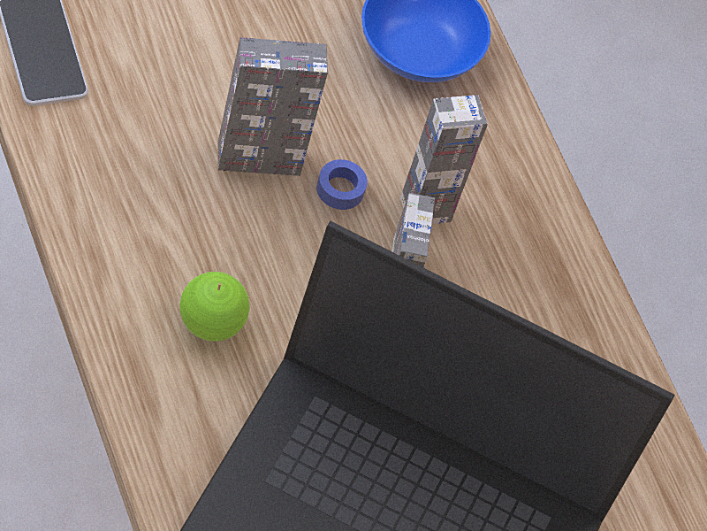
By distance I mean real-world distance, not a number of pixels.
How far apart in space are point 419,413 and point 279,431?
14.0 cm

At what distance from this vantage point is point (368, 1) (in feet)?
8.25

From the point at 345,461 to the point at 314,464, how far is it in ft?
0.10

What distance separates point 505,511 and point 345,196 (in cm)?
38.8

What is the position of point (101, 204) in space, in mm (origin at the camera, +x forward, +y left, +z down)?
(2363, 262, -63)

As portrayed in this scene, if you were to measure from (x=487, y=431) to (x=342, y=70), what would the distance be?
0.49m

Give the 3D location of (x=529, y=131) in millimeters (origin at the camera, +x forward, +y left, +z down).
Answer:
(2513, -195, -148)

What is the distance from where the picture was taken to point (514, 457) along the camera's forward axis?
223.8 cm

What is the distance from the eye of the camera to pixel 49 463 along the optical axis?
3.04m

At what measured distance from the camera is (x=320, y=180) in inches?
94.68

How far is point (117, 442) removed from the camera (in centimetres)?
221.8

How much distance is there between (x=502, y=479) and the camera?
2.26m

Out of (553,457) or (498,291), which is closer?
(553,457)

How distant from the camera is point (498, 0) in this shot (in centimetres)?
361.1

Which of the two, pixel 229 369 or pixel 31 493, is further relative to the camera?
pixel 31 493

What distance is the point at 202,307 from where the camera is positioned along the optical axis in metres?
2.25
